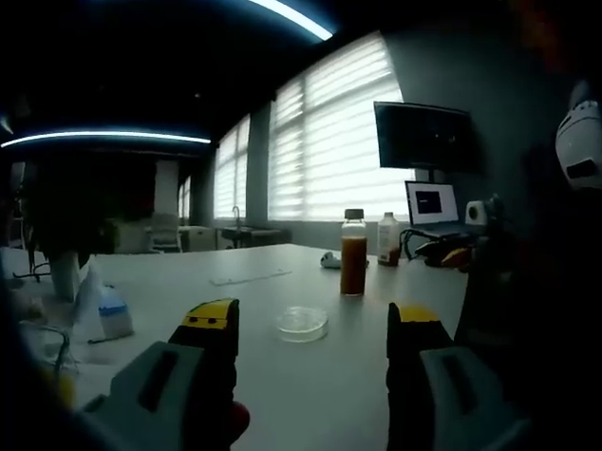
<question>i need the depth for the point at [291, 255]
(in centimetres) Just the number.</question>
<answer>105.1</answer>
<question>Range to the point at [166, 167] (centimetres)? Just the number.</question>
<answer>426.8</answer>
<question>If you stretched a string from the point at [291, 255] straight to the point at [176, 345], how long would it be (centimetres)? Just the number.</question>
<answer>99.6</answer>
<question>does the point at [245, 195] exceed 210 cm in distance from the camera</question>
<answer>Yes</answer>
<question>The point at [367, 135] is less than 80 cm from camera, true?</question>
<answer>No</answer>
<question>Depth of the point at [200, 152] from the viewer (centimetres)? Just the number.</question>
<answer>430.0</answer>
